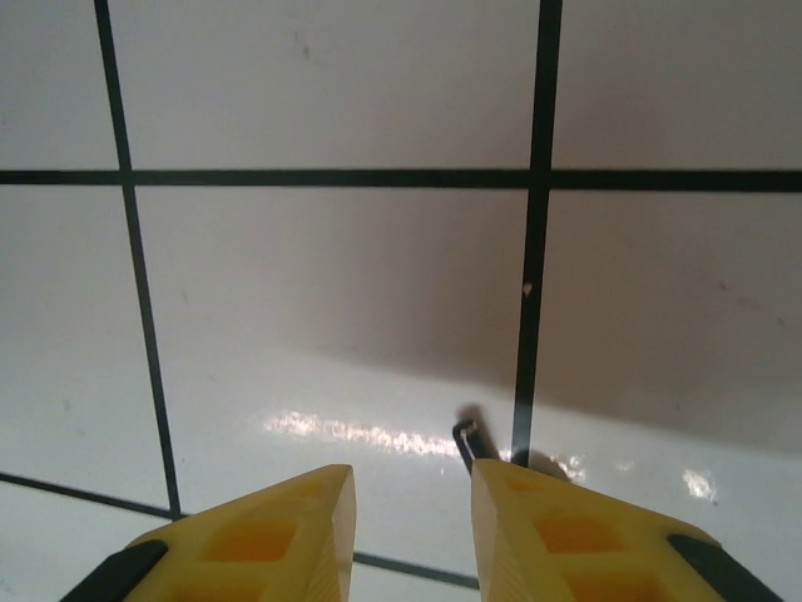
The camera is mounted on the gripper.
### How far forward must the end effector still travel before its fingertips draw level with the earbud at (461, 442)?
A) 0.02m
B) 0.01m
A

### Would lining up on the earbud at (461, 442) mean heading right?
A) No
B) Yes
B

